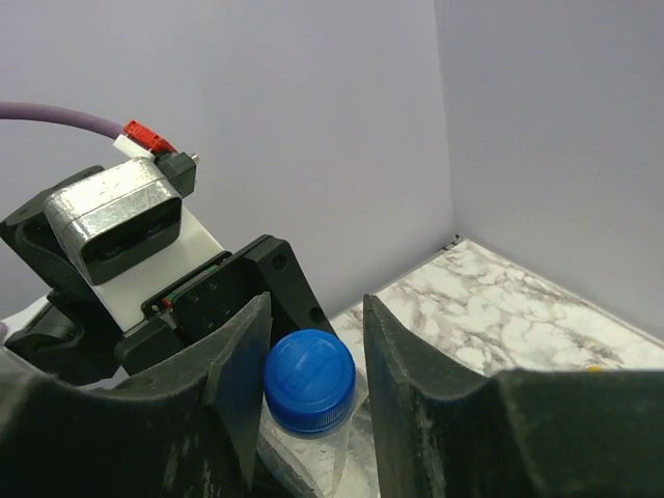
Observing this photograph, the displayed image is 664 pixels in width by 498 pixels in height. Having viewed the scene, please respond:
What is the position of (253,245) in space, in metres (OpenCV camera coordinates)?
(-0.040, -0.003, 0.198)

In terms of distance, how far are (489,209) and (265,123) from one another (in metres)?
0.54

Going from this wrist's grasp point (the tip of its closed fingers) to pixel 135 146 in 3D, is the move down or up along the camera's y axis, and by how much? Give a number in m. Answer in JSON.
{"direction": "up", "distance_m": 0.065}

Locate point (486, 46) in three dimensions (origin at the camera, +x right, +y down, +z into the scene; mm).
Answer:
(270, -369, 721)

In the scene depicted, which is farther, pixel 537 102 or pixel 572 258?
pixel 572 258

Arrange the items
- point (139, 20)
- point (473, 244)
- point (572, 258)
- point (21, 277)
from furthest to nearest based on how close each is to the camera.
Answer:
1. point (473, 244)
2. point (572, 258)
3. point (21, 277)
4. point (139, 20)

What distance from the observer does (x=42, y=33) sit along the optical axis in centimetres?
49.5

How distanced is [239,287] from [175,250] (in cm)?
3.4

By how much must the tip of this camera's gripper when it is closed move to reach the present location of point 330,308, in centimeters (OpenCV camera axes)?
(-0.5, 11.3, 80.5)

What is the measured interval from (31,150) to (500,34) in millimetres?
743

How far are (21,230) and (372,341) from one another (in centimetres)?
20.5

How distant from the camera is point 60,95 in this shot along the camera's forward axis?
1.735 ft

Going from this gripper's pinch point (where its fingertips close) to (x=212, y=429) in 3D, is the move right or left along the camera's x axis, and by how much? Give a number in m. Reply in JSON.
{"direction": "left", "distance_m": 0.017}

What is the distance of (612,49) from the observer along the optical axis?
1.828ft

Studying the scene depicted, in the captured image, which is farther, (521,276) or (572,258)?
(521,276)

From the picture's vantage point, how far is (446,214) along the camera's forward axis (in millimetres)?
1030

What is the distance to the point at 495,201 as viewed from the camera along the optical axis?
0.90 m

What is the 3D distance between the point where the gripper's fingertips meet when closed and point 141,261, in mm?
85

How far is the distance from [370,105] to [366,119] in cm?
2.8

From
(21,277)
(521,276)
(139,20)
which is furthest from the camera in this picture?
(521,276)

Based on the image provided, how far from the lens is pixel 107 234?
0.459ft

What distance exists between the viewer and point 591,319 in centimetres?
76.8

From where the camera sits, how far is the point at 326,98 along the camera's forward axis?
0.73 m

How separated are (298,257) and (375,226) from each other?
196mm

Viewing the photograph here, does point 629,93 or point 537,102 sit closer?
point 629,93

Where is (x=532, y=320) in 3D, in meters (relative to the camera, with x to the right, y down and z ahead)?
(0.389, 0.134, 0.797)

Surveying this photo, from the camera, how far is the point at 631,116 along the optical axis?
57.8 cm
